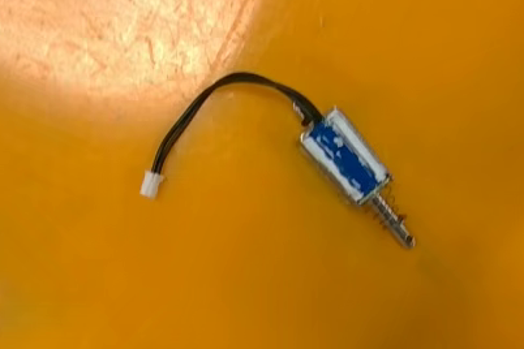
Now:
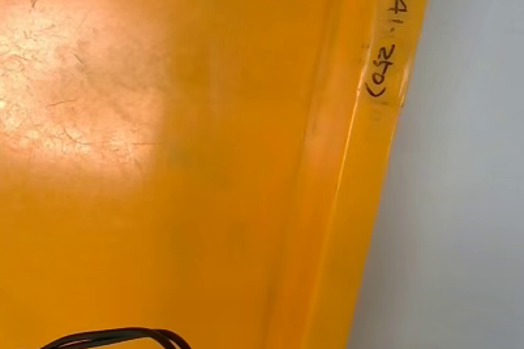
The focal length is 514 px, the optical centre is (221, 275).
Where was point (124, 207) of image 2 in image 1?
[335, 301]
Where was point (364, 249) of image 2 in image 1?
out of view
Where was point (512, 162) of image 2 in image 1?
out of view
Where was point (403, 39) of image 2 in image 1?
out of view
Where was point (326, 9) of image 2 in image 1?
out of view
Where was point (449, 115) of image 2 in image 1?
out of view
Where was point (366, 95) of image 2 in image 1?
out of view
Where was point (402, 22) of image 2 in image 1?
out of view
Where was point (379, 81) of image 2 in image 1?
out of view
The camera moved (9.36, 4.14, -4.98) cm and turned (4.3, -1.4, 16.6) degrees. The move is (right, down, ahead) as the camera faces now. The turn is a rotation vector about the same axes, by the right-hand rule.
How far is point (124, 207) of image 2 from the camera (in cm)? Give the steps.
Same point in image 1: (335, 301)
Lens distortion: small
Corrected for the turn = (335, 301) rotated by (-4.3, 1.4, -16.6) degrees = (357, 304)
Parallax in x = 357 − 124 = 233 px
Pixels from centre = 357 − 221 = 136 px
Depth = (focal length × move right − pixels from centre × move ahead) / parallax = (514 × 9.36 − 136 × (-4.98)) / 233 = (4811.04 − (-677.28)) / 233 = 5488.32 / 233 = 23.6 cm
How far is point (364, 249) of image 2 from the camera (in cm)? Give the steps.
Same point in image 1: out of view, so can't triangulate
Depth by eye ≈ 17.3 cm
